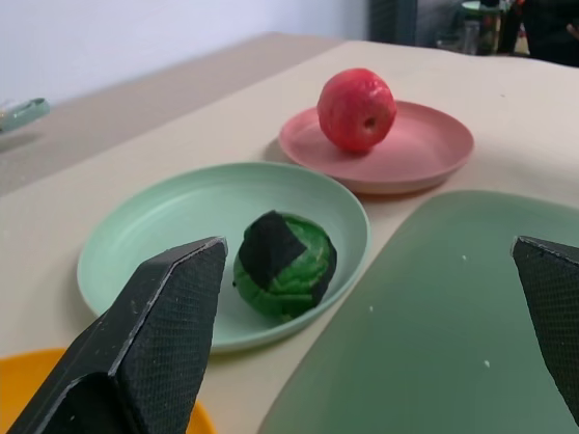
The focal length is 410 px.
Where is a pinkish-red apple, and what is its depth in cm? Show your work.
Position in the image: (357, 109)
Endpoints: (327, 81), (384, 138)
Size in the image = √((384 − 327)² + (138 − 81)²) = 81 px
Real size ≈ 7.8 cm
Depth = focal length × real size ÷ size in the image = 410 × 7.8 ÷ 81 = 39.5 cm
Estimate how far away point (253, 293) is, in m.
0.228
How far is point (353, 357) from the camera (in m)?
0.222
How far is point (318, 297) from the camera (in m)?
0.235
